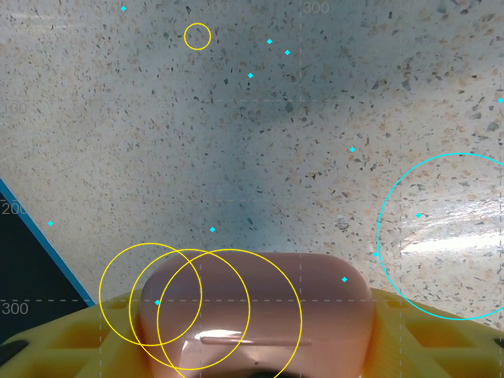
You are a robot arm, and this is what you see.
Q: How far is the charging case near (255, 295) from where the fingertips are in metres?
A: Approx. 0.023m.
